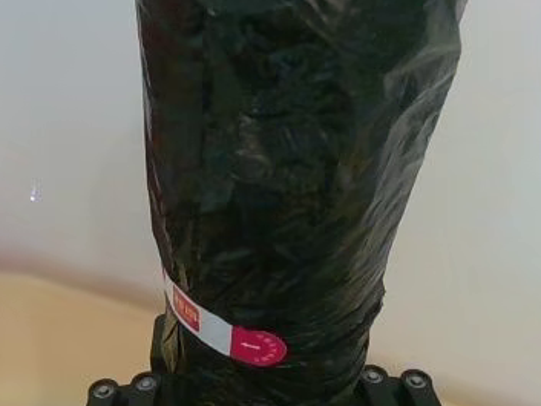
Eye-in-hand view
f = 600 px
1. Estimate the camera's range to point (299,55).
7.4 centimetres
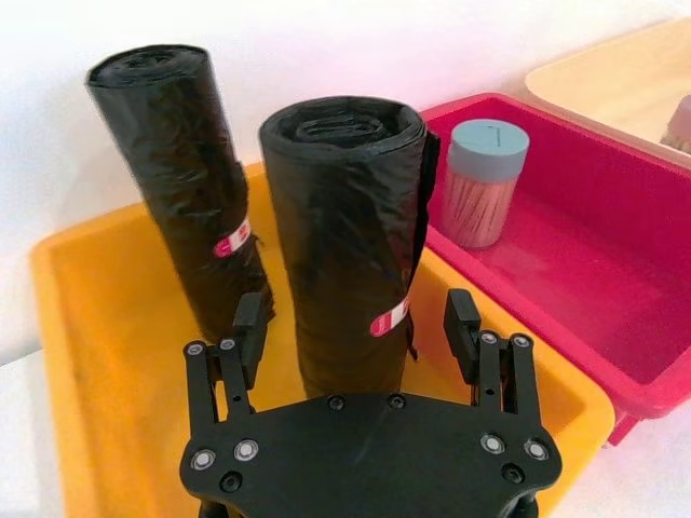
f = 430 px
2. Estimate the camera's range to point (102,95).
15.7 centimetres
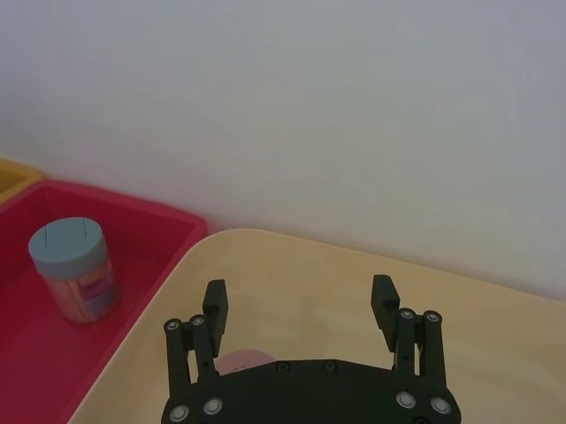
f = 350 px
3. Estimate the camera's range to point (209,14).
21.6 centimetres
